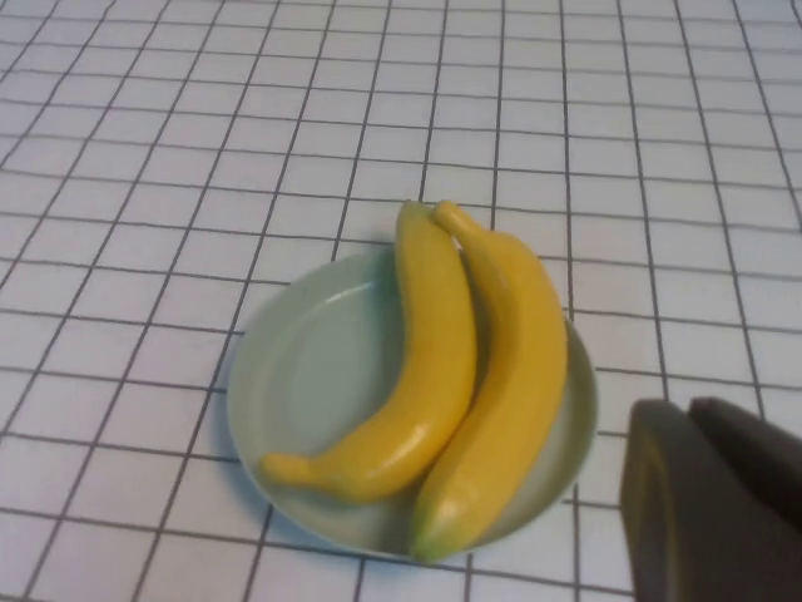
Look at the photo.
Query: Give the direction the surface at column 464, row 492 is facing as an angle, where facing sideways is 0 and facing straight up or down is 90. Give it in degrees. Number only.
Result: 78
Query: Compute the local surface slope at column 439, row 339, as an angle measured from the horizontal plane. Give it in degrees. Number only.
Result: 3
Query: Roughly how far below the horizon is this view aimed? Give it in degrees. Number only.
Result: 50
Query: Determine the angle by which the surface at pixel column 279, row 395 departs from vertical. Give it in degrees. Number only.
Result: 89
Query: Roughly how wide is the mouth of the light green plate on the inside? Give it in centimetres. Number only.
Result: 17.6
